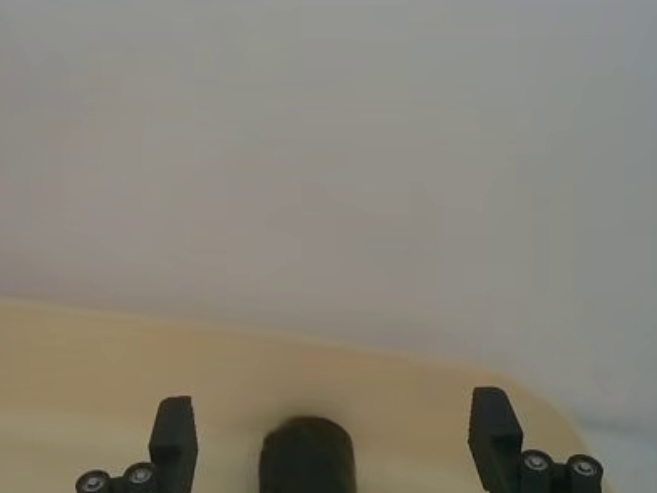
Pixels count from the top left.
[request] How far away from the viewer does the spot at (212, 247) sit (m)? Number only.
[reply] 0.388
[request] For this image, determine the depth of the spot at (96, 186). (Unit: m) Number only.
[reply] 0.367
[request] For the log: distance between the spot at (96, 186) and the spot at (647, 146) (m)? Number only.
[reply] 0.297
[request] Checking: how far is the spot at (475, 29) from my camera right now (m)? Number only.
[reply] 0.322
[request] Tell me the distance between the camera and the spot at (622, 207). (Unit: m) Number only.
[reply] 0.367
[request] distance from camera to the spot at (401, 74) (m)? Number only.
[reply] 0.337
